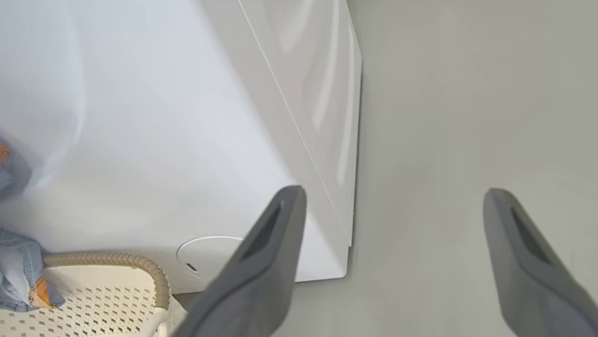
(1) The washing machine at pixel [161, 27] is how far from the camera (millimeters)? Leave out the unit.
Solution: 262
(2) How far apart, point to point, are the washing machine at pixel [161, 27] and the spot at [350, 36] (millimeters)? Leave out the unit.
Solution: 401
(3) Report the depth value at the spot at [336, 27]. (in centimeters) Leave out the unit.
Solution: 54.2
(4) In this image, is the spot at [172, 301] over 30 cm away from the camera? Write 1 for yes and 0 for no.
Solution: 1
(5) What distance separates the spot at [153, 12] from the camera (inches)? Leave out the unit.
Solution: 10.1
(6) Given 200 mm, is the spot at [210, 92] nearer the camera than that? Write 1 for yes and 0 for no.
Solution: 0
